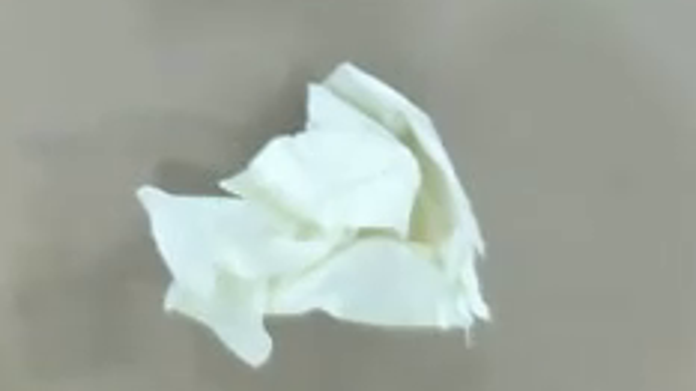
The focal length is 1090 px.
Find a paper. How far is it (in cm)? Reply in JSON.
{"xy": [345, 222], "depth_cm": 20.0}
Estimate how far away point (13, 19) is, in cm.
22.8
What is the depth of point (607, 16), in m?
0.236
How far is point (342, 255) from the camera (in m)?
0.203
